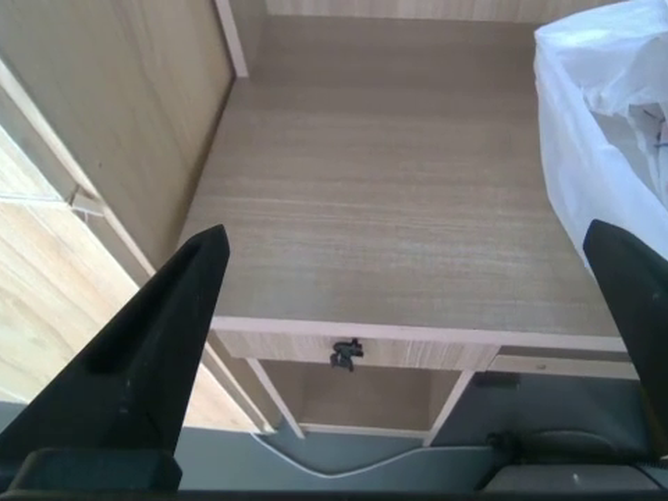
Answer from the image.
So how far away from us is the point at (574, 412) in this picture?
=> 1.034 m.
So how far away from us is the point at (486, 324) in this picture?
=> 0.392 m.
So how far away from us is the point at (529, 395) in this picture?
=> 1.058 m.
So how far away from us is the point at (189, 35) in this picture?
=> 0.483 m.
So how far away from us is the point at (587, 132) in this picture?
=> 0.368 m.
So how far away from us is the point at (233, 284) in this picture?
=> 0.429 m.
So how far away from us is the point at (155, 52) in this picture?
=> 0.426 m.
